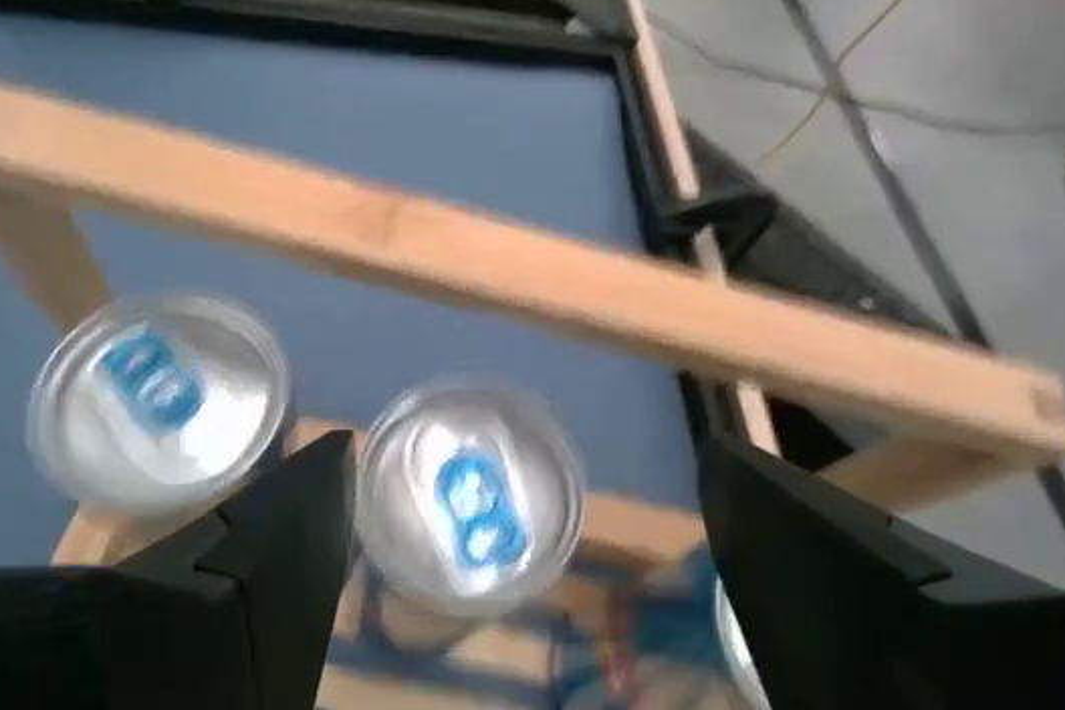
Q: How wide is the canned beverage at (158, 410) from the gripper's point of view?
A: ~5.2cm
Q: How far away does the canned beverage at (158, 410) sit from the point where this was shot?
A: ~13.4cm
